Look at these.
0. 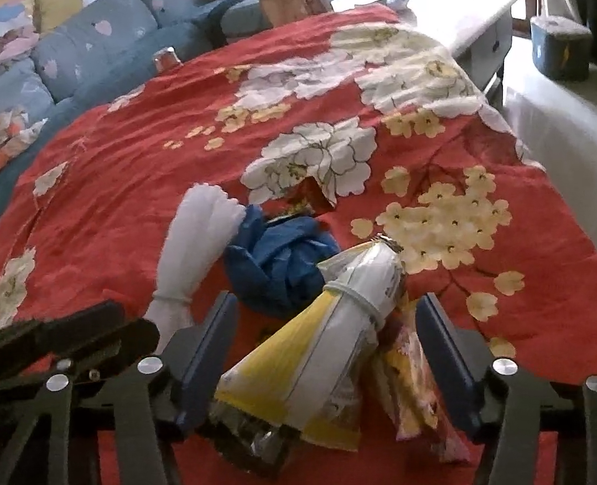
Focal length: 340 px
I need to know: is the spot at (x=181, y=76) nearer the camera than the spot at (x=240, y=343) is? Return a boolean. false
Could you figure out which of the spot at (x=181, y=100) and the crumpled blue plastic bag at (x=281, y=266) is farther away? the spot at (x=181, y=100)
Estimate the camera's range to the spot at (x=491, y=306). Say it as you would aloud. one hundred fifty millimetres
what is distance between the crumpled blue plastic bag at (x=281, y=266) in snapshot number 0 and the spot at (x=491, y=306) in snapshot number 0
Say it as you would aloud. one hundred twelve millimetres
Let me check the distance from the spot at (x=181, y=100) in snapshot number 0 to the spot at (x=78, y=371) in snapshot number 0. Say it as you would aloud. four hundred forty-four millimetres
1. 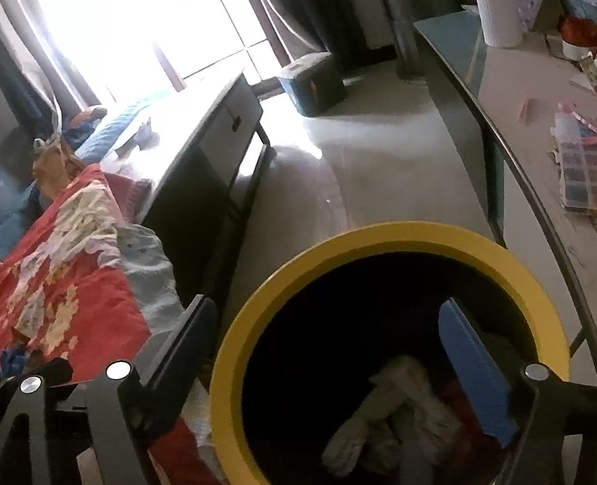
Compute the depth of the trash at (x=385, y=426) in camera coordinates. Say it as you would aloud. three hundred fifty-seven millimetres
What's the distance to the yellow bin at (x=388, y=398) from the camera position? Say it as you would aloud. three hundred sixty-seven millimetres
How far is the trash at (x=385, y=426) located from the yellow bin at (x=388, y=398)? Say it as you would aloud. thirty-six millimetres
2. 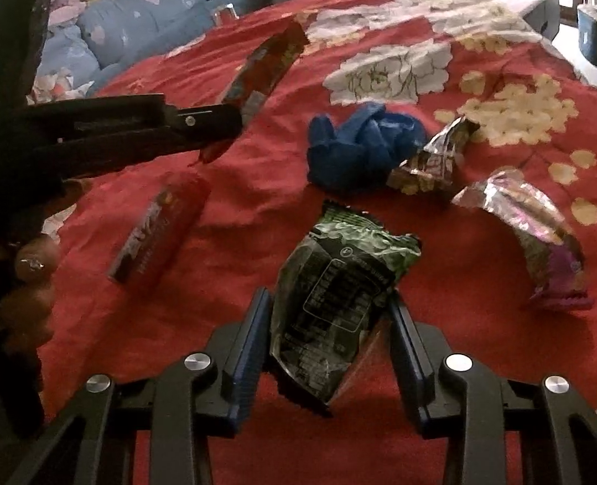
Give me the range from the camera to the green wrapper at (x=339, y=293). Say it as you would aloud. one hundred eleven millimetres
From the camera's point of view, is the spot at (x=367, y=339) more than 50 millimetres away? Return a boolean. true
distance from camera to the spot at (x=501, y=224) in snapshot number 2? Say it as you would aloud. one hundred thirty-seven millimetres
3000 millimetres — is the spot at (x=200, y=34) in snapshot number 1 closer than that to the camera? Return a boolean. true
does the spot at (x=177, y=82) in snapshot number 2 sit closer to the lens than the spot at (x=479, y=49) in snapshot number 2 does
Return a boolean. false
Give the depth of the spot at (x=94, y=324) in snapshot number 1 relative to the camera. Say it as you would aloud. two hundred seventy-six millimetres
